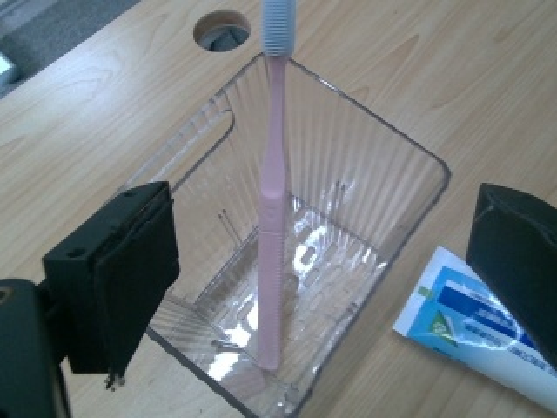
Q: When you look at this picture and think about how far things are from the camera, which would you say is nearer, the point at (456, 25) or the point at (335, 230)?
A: The point at (335, 230).
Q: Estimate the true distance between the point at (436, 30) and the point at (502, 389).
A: 27.0 centimetres.
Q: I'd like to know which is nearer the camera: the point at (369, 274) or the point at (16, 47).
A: The point at (369, 274).
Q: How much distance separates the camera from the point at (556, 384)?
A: 17.6 centimetres.
